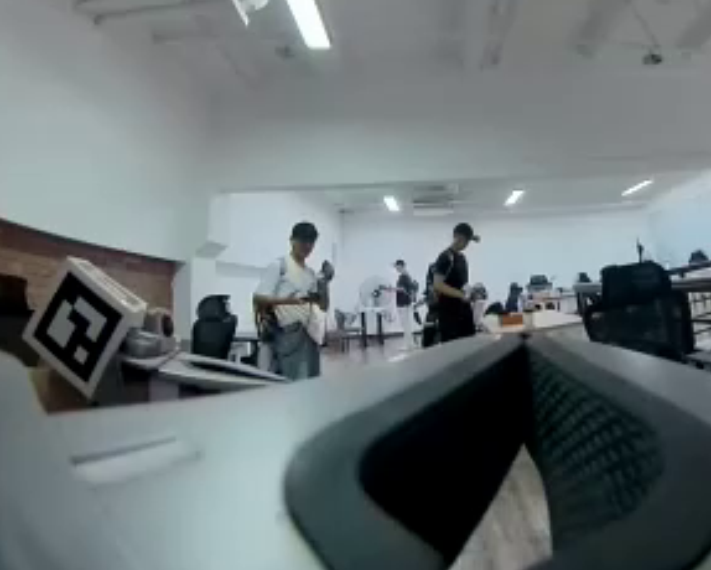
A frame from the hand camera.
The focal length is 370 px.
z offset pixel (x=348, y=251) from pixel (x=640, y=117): 3.5 m
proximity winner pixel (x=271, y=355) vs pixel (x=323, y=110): pixel (x=271, y=355)
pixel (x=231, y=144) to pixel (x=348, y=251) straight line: 2.9 m
